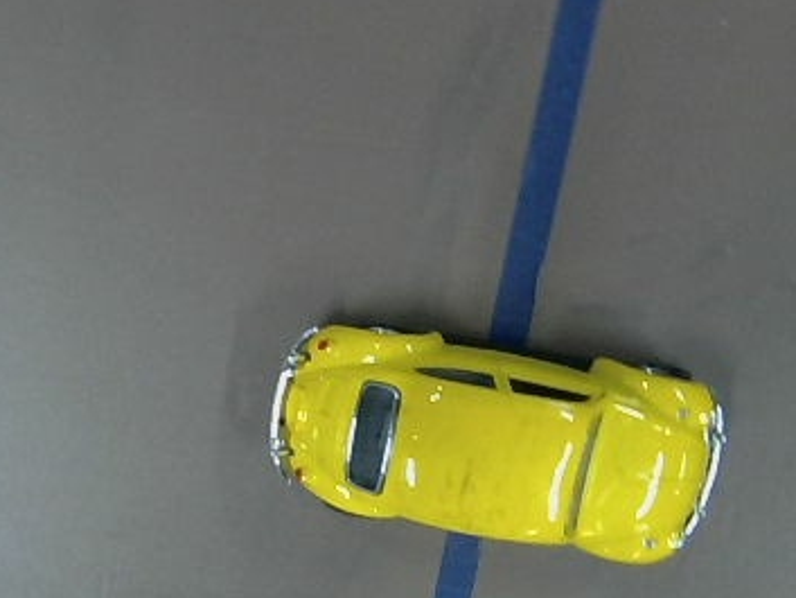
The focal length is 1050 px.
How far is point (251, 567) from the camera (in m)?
0.285
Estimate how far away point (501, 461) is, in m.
0.241
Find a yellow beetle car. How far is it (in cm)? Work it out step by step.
Location: (425, 429)
Opposite edges: (273, 398), (713, 477)
Span in the image = sqrt((713 - 273)**2 + (477 - 398)**2) = 447 px
True span ~ 11.0 cm
Distance from the camera = focal length * true span / span in the image = 1050 * 11.0 / 447 = 25.8 cm
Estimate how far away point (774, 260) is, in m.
0.267
